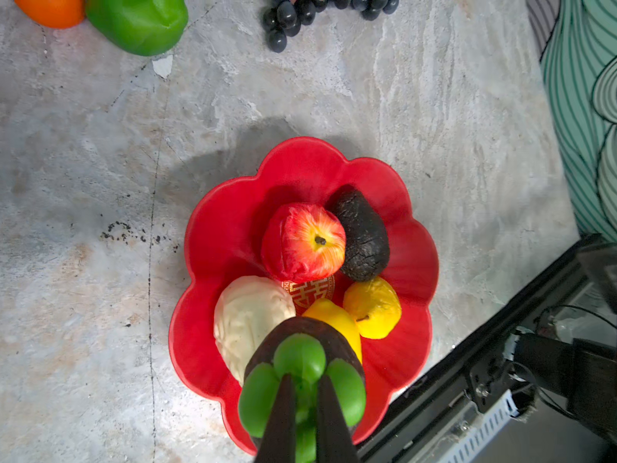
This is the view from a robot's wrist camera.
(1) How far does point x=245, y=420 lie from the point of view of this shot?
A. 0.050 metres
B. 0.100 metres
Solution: B
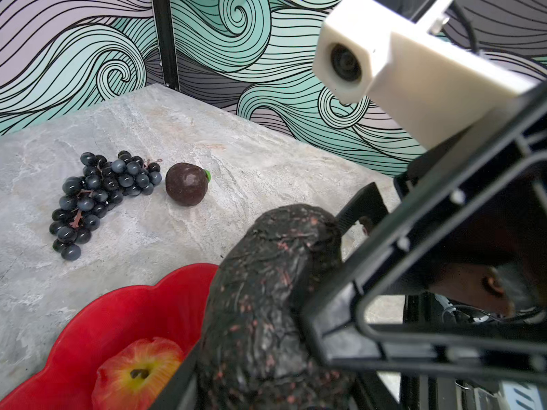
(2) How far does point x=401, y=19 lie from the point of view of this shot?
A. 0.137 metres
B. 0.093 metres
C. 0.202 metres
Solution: B
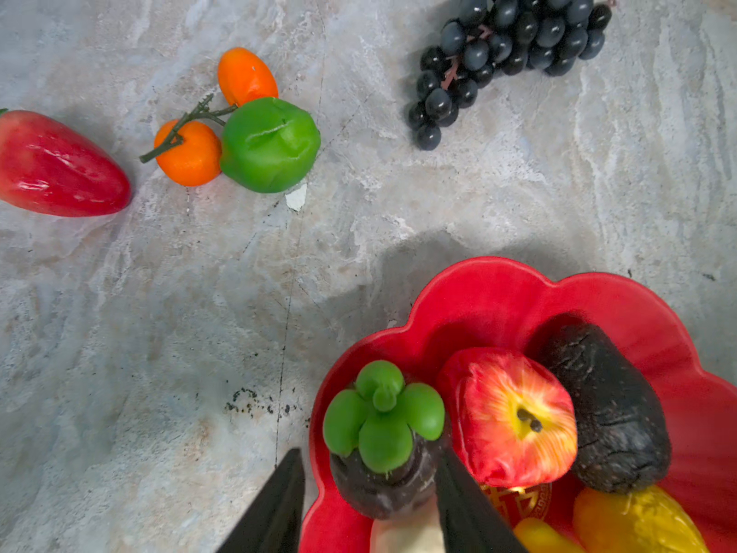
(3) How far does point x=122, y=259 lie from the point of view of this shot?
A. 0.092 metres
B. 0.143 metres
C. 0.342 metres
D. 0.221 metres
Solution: D
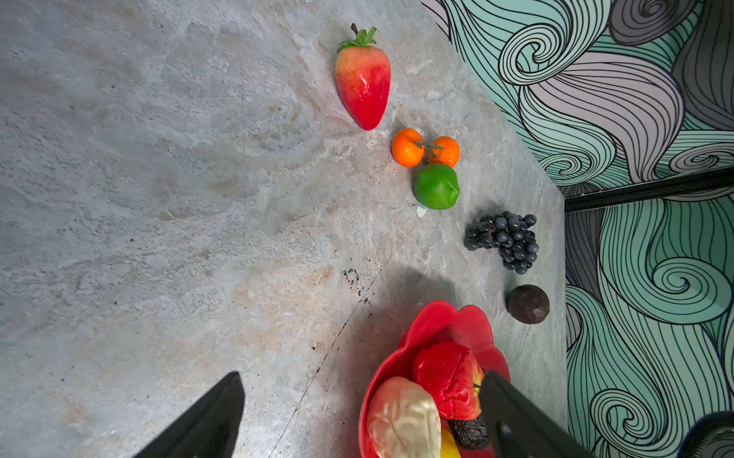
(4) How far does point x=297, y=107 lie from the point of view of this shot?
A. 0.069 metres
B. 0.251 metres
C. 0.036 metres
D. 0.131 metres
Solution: B
